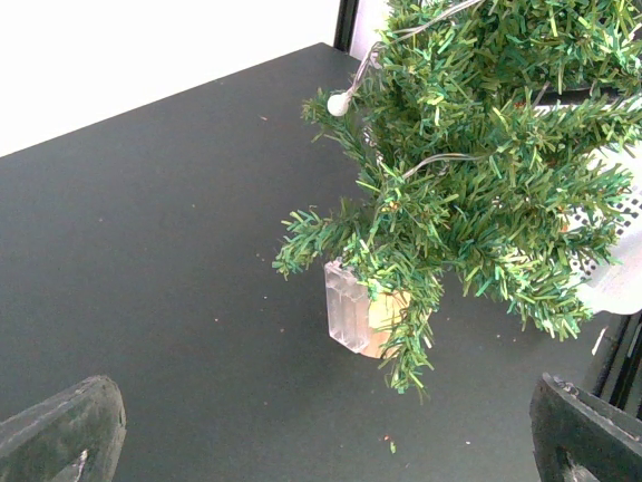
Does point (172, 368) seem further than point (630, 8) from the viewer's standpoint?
Yes

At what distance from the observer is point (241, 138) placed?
2.156 ft

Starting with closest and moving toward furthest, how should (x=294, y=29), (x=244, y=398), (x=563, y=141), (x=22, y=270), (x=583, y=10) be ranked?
(x=583, y=10)
(x=563, y=141)
(x=244, y=398)
(x=22, y=270)
(x=294, y=29)

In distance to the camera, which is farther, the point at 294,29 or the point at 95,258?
the point at 294,29

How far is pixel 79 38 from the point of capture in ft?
1.85

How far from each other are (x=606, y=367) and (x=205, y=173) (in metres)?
0.54

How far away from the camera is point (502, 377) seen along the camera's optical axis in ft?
1.44

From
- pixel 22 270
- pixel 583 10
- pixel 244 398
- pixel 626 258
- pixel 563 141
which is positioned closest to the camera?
pixel 583 10

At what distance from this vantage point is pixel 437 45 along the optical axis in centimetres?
21.3

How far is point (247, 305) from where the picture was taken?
0.46 metres

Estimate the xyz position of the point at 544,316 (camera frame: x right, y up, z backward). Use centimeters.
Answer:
(14.2, -4.8, -27.4)

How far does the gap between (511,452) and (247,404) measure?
0.792 ft

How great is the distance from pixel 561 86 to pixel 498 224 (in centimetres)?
7.7

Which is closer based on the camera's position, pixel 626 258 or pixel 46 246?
pixel 46 246

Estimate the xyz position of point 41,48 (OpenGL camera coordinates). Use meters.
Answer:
(-0.339, 0.234, -0.536)

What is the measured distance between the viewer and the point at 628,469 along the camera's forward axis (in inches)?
2.51

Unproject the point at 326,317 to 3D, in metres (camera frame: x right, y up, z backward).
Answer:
(0.005, -0.081, -0.461)

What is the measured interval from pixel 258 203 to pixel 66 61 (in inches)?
12.06

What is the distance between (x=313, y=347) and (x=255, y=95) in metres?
0.48

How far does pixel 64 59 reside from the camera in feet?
1.85

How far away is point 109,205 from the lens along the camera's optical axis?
529mm

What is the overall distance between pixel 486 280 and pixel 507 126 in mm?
89

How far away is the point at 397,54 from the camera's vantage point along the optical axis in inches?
9.01
